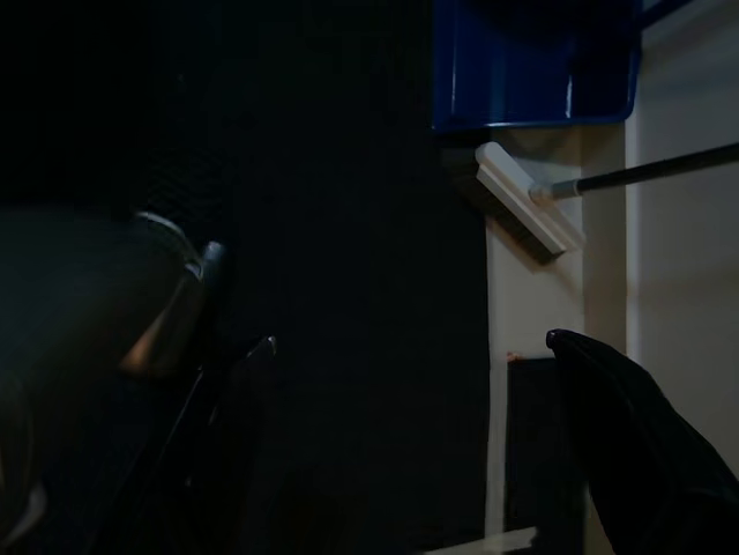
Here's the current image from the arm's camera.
As for the surface at <565, 257> and the surface at <251, 359>, the farther away is the surface at <565, 257>.
As for the surface at <704, 161> and the surface at <517, 49>, the farther away is the surface at <517, 49>.
Measured in 3D, the distance from the surface at <251, 359> to the surface at <704, 161> is forty-seven centimetres.
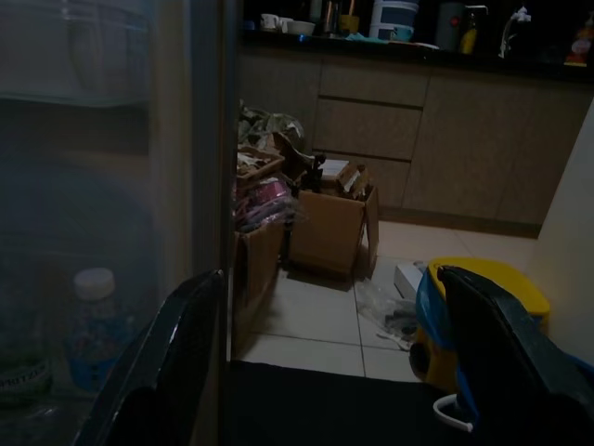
As for the surface at <380, 347> and the surface at <295, 155>, the farther away is the surface at <295, 155>.
As for the surface at <269, 22> and the surface at <178, 354>, the farther away is the surface at <269, 22>.
Measured in 3D, the distance from the surface at <118, 325> to the surface at <117, 33> is twenty-two centimetres.
